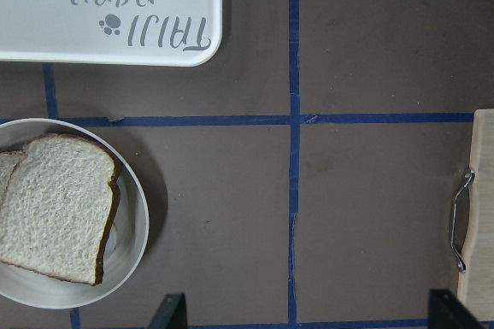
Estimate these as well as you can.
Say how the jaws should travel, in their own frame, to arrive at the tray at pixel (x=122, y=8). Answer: 161 millimeters left, 181 millimeters up and 240 millimeters forward in the hand's frame.
